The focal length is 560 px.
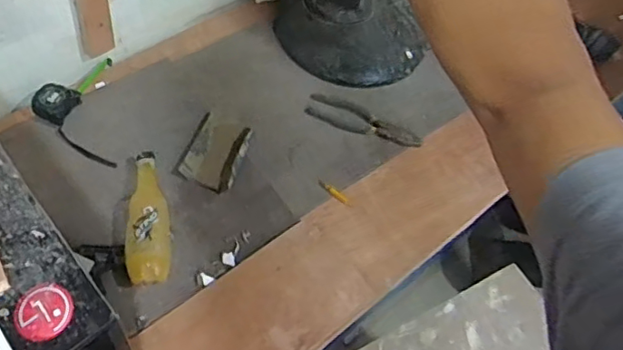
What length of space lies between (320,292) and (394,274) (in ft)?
0.397

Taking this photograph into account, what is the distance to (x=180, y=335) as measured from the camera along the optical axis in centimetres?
77.3

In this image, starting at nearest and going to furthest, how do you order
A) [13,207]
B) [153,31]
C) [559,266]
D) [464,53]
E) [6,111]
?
[559,266], [464,53], [13,207], [6,111], [153,31]

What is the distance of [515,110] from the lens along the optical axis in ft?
1.190

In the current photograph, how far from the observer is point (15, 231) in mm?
494

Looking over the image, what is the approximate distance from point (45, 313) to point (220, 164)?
0.484m

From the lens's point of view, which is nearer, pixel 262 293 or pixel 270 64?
pixel 262 293

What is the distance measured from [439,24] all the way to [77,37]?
743 mm

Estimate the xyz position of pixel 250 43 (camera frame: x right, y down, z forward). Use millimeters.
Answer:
(-121, -257, 1081)

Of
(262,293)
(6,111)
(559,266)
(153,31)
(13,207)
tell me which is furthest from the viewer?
(153,31)

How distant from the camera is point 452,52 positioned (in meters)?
0.364

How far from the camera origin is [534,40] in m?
0.345

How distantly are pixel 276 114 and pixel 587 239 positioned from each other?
745 mm

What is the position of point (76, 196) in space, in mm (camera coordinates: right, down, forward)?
(-369, 34, 847)

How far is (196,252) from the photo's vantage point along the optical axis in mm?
848

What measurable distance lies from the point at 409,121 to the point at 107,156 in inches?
21.35

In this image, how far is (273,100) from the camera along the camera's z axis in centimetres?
102.5

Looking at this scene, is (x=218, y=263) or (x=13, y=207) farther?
(x=218, y=263)

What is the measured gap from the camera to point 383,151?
1.010 meters

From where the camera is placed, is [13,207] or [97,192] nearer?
[13,207]

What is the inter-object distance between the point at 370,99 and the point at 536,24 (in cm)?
74.3

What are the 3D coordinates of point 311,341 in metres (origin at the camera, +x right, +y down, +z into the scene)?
(-0.005, 0.223, 0.793)

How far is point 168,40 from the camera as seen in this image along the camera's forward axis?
3.436 ft
